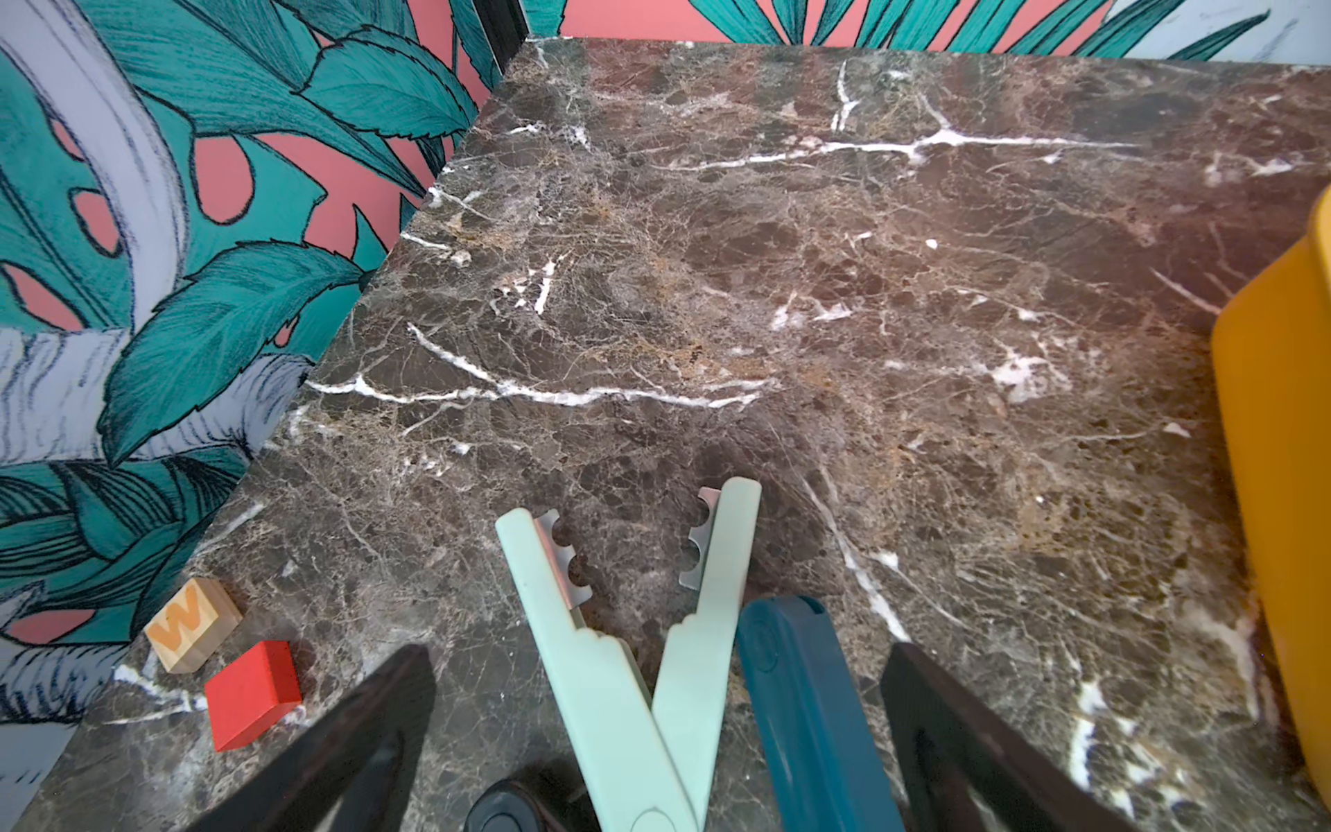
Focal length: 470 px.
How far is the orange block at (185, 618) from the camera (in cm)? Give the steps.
Actual size ~ 3.2 cm
Edges: (168, 602), (217, 648)
Apparent size = sqrt((217 - 168)**2 + (648 - 602)**2) = 67 px
Distance = focal length * actual size / apparent size = 470 * 3.2 / 67 = 22.4 cm
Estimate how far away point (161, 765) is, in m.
0.21
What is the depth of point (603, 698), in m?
0.18
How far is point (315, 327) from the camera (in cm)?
35.5
